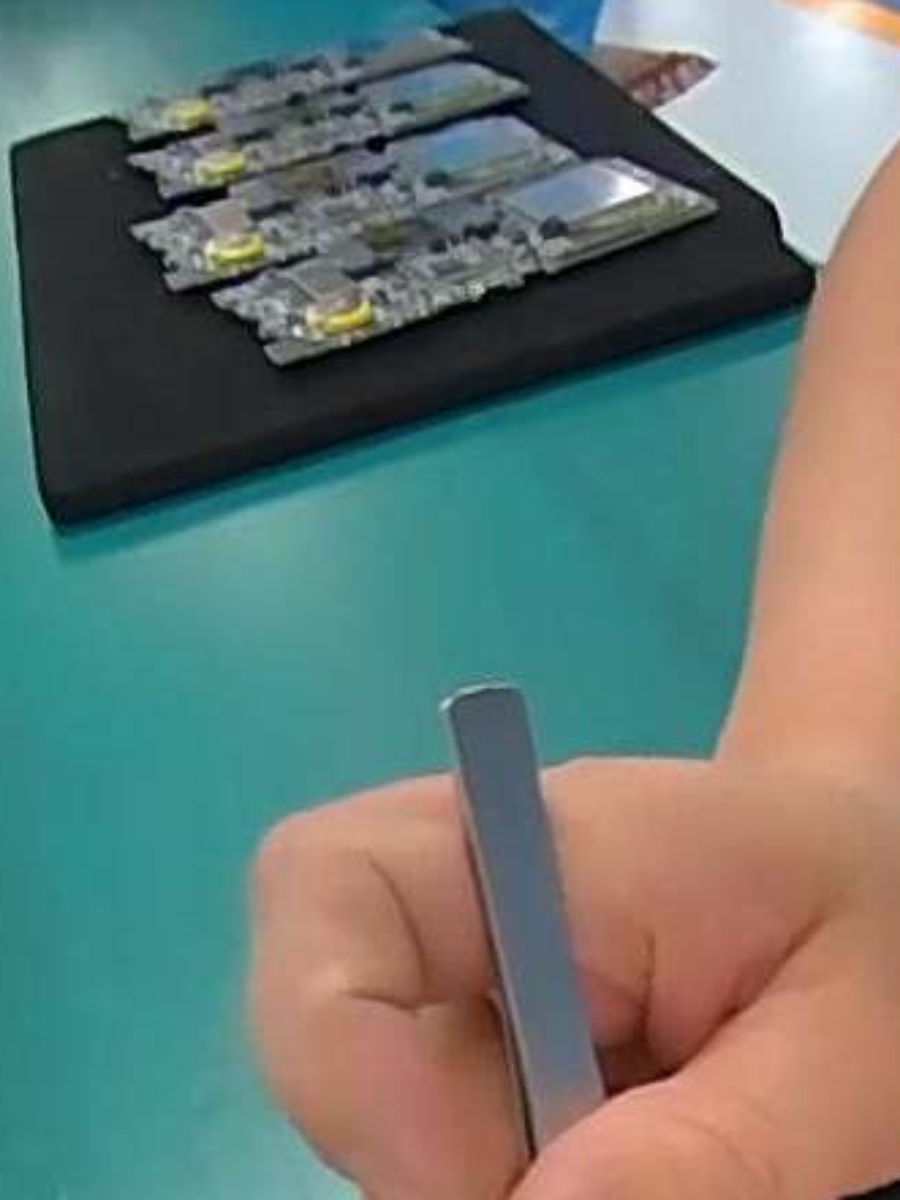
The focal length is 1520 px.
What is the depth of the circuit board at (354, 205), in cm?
57.7
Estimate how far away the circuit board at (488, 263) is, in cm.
51.7
